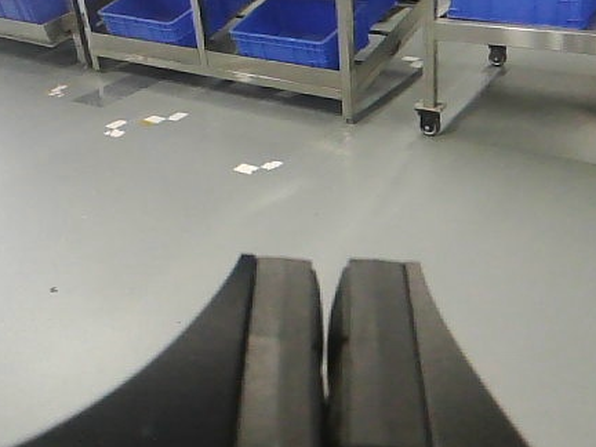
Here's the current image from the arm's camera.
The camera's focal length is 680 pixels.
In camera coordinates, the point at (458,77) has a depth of 2.523 meters.
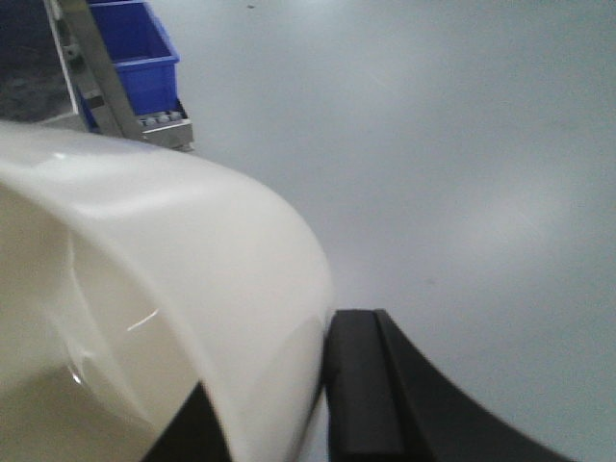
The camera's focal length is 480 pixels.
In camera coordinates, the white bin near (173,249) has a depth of 0.111 meters.
